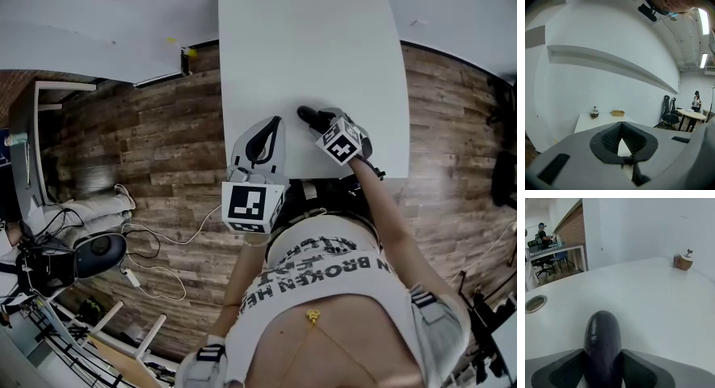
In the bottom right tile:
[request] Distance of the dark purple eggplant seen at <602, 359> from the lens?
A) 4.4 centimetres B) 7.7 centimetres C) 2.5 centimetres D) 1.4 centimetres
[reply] B)
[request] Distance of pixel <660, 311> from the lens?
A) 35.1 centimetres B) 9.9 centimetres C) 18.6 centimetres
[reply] C)
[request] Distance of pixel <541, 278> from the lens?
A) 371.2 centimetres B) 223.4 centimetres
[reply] B)
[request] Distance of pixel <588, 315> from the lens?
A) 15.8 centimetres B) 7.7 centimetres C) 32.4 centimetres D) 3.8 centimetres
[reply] A)
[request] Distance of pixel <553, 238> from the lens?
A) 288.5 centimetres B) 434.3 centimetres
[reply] B)
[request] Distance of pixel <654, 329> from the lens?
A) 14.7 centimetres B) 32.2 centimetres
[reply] A)
